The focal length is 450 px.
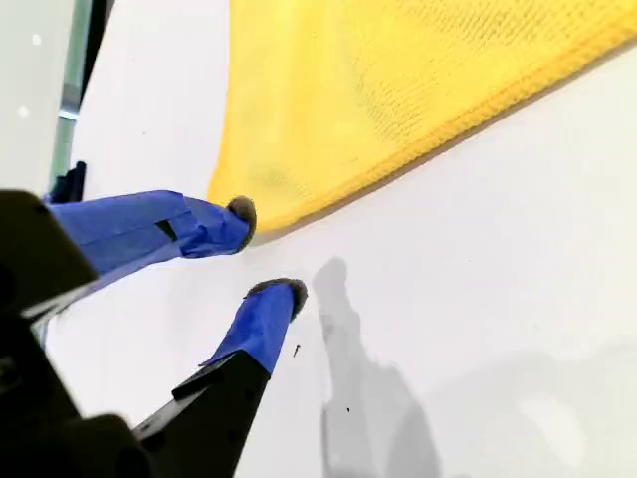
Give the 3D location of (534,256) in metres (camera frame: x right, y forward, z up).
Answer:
(0.054, 0.114, -0.005)

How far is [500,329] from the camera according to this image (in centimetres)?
11.9

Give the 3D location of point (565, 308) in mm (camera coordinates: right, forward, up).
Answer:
(58, 107, -16)

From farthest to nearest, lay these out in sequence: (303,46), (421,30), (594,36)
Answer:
(303,46), (421,30), (594,36)

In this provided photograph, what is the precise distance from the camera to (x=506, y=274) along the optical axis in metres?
0.119

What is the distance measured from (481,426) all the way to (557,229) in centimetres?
5.5

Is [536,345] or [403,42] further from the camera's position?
[403,42]

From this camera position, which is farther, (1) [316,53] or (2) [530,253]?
(1) [316,53]

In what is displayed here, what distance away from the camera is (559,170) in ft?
0.365

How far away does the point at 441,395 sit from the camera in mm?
131

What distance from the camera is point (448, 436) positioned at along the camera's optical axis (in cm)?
12.7

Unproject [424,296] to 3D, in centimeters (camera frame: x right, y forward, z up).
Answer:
(3.2, 13.9, -1.8)

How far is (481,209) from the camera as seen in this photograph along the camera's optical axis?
127mm

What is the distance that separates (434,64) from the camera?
0.467ft

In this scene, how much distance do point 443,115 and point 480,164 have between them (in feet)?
0.067

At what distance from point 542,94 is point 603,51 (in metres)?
0.017

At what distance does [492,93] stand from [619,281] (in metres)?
0.059

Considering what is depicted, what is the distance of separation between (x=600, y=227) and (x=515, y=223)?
2.0 cm

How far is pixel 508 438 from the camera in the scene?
0.374 feet

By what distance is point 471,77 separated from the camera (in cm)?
13.1

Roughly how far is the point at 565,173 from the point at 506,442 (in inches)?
2.70

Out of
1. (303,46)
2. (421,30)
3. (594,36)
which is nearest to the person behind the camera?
(594,36)

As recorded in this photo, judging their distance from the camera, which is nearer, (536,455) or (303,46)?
(536,455)
